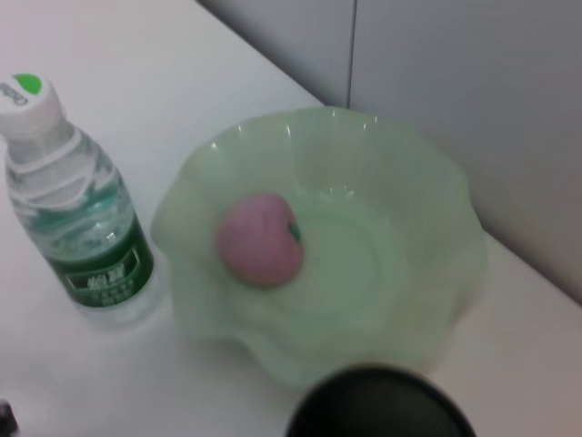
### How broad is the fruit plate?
21.9 centimeters

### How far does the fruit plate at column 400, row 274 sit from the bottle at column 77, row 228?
22.0 centimeters

